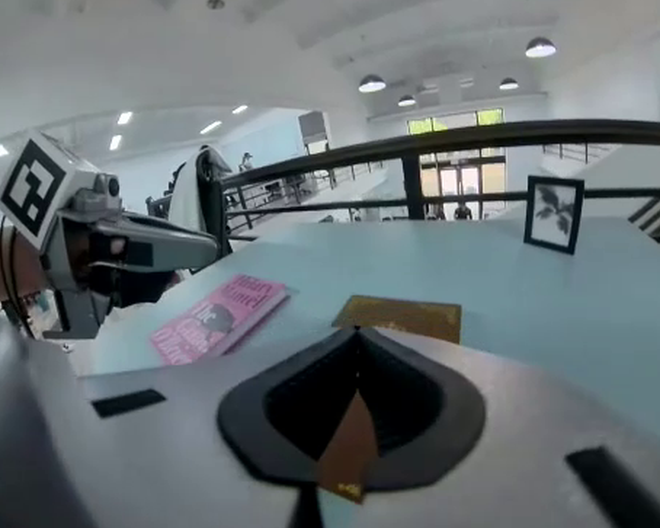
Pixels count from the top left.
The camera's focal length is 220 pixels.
1. Where along the depth axis is the brown book, counting from the camera (centimeters)? Tell me briefly. If something is missing from the image, reply "skip".
The scene depth at the brown book is 26.7 cm.
2. Find a pink paperback and give the pixel. If something is missing from the image, reply "skip".
(218, 317)
